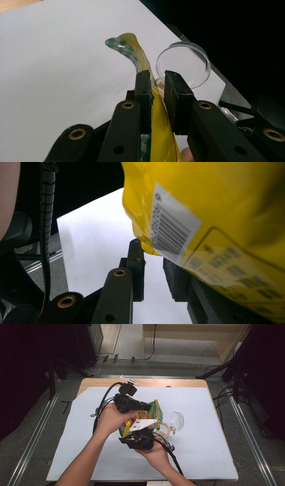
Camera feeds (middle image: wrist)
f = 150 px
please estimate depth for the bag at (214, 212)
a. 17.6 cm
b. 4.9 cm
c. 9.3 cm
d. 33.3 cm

b. 4.9 cm

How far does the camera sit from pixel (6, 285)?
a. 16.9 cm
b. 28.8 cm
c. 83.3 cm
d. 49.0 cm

b. 28.8 cm

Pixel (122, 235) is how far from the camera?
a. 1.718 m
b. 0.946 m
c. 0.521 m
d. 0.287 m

d. 0.287 m

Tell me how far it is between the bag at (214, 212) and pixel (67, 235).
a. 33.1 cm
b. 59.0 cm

a. 33.1 cm

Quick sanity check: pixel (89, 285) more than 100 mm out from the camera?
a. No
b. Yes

b. Yes

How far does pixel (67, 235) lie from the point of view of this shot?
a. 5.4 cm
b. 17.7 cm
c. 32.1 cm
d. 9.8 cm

c. 32.1 cm

